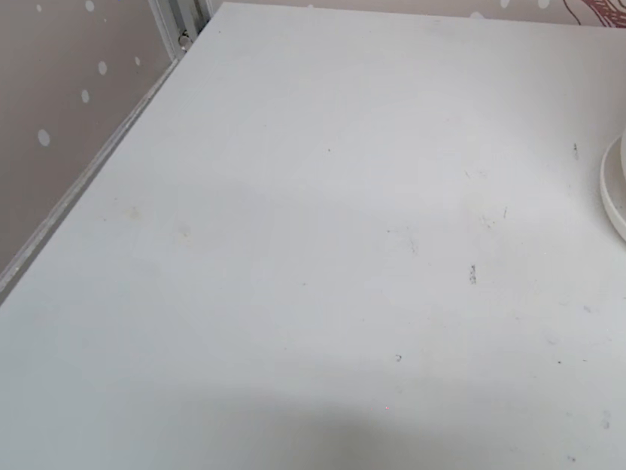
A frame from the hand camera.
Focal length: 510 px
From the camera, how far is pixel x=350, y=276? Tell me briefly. From the viewpoint of this photo, pixel x=350, y=276 is 266mm away.
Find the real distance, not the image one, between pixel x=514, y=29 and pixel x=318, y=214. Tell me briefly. A straight line from pixel x=514, y=29 to pixel x=318, y=214 would be 230mm long.
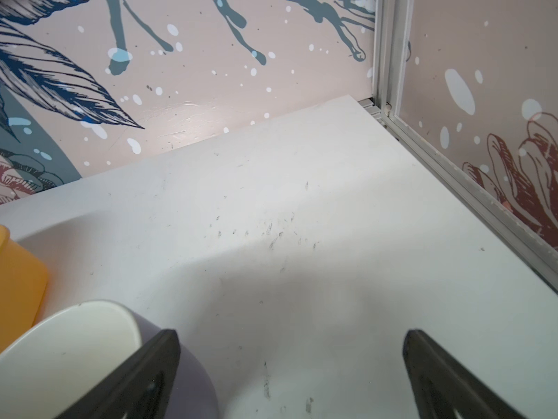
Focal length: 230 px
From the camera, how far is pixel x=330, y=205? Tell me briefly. From the viewpoint of this photo, pixel x=330, y=205 is 266mm away.
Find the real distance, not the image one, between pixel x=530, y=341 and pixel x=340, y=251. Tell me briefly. A straight line from pixel x=530, y=341 to pixel x=340, y=251 would be 139mm long.
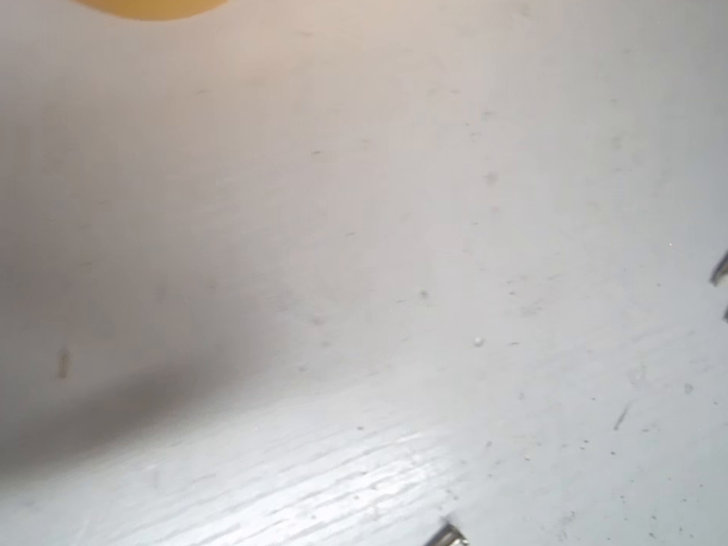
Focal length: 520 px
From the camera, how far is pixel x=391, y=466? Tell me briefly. From the viewpoint of this photo, pixel x=391, y=466 is 164mm away.
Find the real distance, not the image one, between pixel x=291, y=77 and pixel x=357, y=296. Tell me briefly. A straight line from pixel x=291, y=77 to pixel x=357, y=296 would be 61mm long.
